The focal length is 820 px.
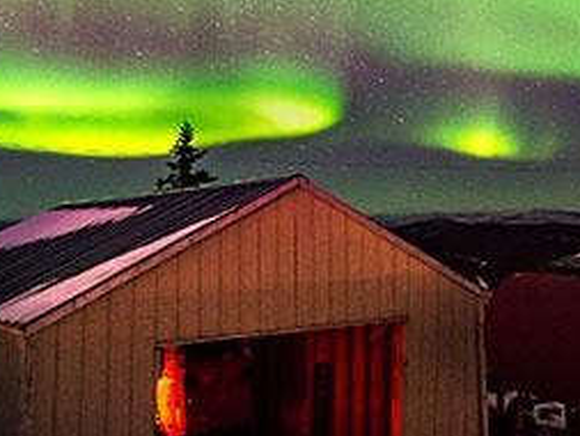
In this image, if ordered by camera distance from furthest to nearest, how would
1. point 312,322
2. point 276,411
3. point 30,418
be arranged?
1. point 276,411
2. point 312,322
3. point 30,418

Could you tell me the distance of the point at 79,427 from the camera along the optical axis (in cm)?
1165

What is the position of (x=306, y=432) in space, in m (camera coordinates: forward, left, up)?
(17.98, -0.39, -4.56)

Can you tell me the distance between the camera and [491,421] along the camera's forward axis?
16735mm

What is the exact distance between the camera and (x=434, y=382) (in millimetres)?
14784

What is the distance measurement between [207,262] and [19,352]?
9.30ft

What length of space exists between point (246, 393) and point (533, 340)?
8.36 m

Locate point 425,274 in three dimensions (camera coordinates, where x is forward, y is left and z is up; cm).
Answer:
(1463, -244, -100)

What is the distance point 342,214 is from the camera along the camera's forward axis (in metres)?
13.8

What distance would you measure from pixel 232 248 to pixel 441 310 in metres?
4.38

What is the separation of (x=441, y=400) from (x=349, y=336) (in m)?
2.60

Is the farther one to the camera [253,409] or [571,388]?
[253,409]

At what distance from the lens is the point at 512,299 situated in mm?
13996

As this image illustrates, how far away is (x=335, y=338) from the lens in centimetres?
1719

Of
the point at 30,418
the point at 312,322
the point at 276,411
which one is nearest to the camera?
the point at 30,418

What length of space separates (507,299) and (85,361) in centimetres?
699

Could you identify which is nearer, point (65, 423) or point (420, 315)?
point (65, 423)

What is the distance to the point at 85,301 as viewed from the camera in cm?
1152

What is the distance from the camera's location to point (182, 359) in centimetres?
1922

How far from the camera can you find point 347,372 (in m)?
16.8

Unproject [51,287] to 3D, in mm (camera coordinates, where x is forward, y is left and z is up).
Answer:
(12890, 3576, -1037)

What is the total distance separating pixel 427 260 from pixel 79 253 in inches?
249
